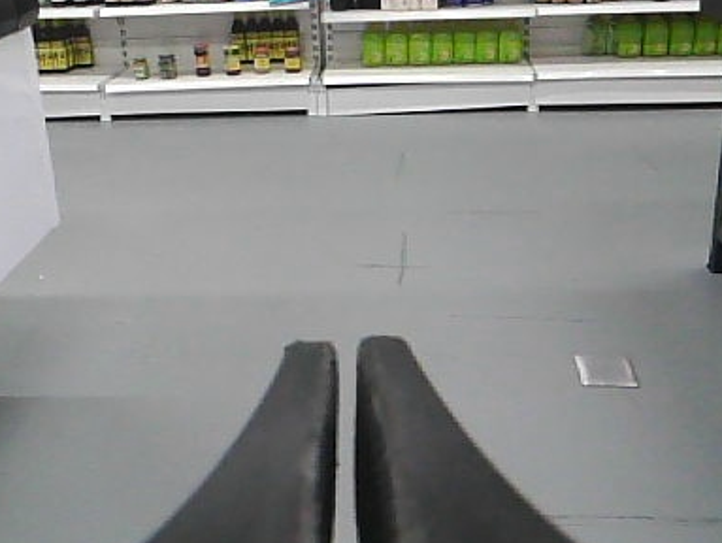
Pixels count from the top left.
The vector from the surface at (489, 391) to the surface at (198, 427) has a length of 0.6 meters.
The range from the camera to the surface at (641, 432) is 1.8 meters.
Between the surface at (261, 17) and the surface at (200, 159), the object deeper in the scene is the surface at (261, 17).
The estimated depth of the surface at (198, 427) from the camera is 1.8 meters.
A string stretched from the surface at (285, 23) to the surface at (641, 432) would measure 2.8 meters.
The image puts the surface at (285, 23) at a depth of 4.0 meters.
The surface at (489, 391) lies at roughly 1.9 meters from the camera.
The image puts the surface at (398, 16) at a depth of 3.8 meters.
